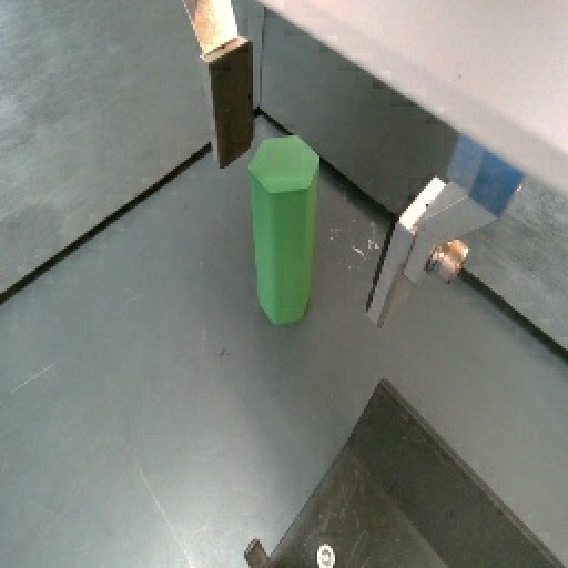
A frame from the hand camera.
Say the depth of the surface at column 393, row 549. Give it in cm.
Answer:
~18.9 cm
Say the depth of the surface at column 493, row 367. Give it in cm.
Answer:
~24.6 cm
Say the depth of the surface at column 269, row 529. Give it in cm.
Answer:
~20.2 cm
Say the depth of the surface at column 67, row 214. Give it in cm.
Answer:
~29.5 cm
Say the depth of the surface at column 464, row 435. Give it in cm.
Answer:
~22.4 cm
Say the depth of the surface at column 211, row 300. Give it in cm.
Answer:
~27.6 cm
